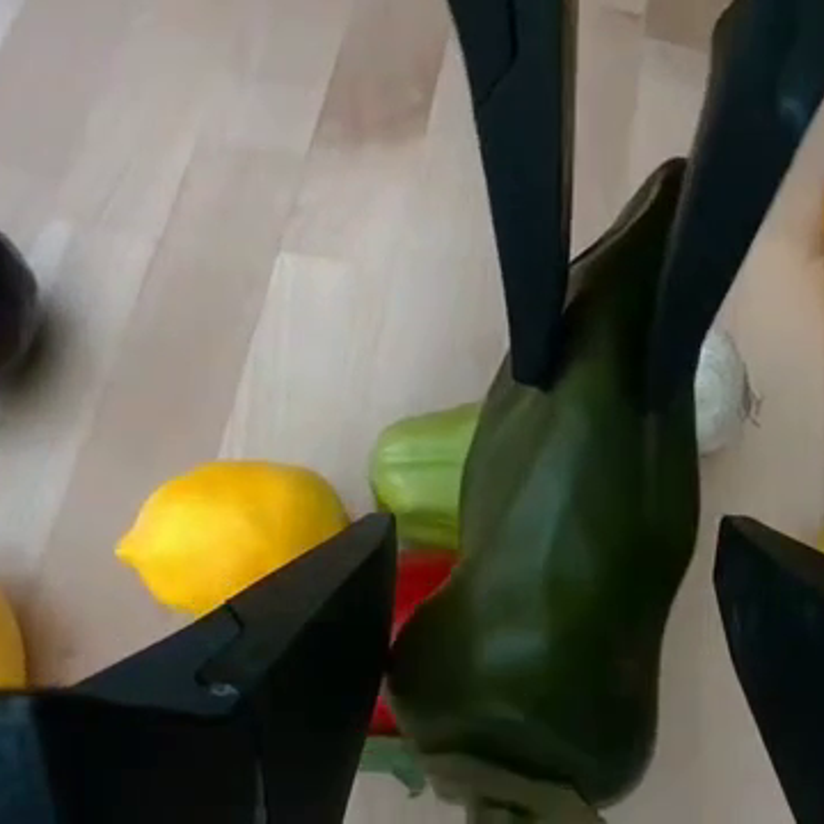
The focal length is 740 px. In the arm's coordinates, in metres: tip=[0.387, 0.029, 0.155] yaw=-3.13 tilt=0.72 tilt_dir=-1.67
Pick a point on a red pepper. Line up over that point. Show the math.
Red pepper: at (424, 564)
Going straight down, the gripper lands at: (562, 548)
Error right in the image ≈ -0.020 m
Error up in the image ≈ 0.018 m, ignoring height (the point only appears below the landing spot because of the viewpoint)
Image right, in the arm's axes = (cos(yaw), sin(yaw)) = (cos(-3.13), sin(-3.13)) = (-1.000, -0.012)
Image up, in the arm's axes = (-sin(yaw), cos(yaw)) = (0.012, -1.000)
Move = error right × image right + error up × image up = -0.020 × (-1.000, -0.012) + 0.018 × (0.012, -1.000) = (0.020, -0.018) m
Target = tip + move = (0.387, 0.029) + (0.020, -0.018) = (0.407, 0.011) m
Length of the move = √(0.020² + (-0.018)²) = 0.027 m
Lined up already (within 0.02 m)? 0.027 ≥ 0.02, so no
